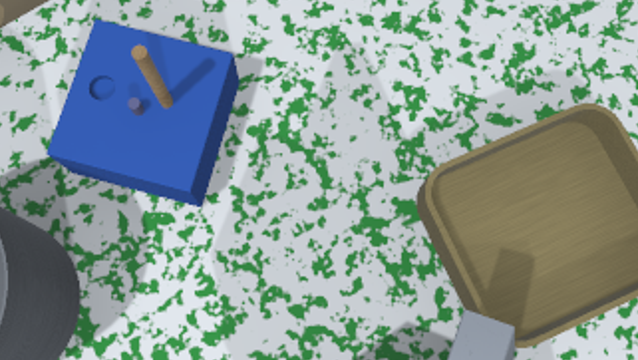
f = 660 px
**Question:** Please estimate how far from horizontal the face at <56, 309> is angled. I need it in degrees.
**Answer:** 88

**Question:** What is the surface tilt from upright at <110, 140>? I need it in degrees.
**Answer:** 90

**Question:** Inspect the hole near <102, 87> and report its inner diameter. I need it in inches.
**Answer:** 0.5

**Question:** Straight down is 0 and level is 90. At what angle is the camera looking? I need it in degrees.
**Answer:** 13

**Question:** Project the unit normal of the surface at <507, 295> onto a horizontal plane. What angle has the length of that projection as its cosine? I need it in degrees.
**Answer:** 90

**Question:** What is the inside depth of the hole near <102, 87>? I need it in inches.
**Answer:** 0.2

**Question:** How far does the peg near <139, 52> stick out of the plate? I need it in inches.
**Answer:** 2.4

